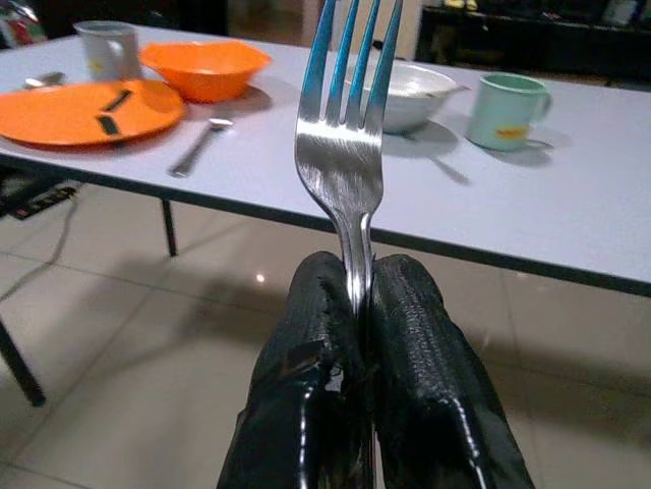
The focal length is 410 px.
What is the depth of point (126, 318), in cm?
113.5
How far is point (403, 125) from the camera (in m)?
0.523
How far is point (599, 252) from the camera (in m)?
0.354
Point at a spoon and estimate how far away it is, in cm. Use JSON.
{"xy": [184, 167], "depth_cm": 42.7}
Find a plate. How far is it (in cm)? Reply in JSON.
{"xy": [107, 111], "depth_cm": 51.6}
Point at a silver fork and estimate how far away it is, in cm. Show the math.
Pixel: (338, 155)
Endpoints: (295, 150), (381, 159)
Size in the image = sqrt((381 - 295)**2 + (159 - 150)**2) = 86 px
Actual size ~ 2.5 cm
Depth = focal length * actual size / size in the image = 410 * 2.5 / 86 = 11.9 cm
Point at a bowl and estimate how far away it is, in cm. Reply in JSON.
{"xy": [405, 114], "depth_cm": 49.5}
